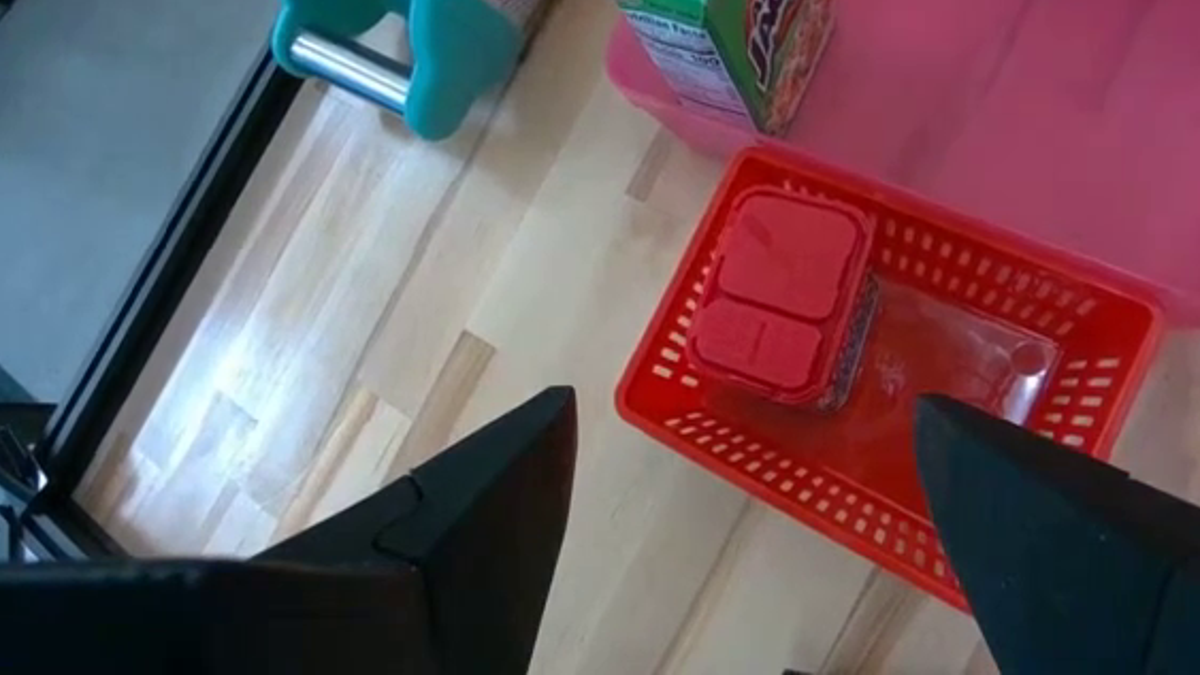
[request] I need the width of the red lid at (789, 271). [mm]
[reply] about 46 millimeters
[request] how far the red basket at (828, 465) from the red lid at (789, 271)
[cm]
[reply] about 10.3 centimeters
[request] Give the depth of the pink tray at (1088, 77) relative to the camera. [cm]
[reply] about 28.4 centimeters
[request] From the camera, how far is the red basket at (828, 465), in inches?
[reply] about 11.0 inches
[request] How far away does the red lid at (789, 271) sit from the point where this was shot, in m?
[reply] about 0.217 meters
